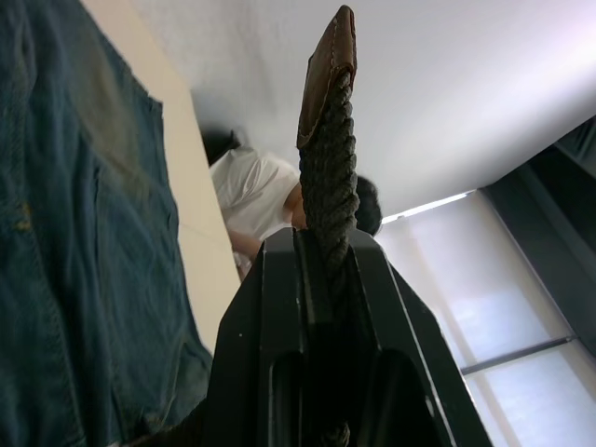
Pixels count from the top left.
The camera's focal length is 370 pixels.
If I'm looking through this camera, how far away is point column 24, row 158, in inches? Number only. 9.1
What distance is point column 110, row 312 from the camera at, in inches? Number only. 10.7
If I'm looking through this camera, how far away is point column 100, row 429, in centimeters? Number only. 21.5
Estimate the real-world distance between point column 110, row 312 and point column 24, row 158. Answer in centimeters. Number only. 12.0
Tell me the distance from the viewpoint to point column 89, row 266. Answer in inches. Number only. 9.7
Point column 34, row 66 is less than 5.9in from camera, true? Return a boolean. False
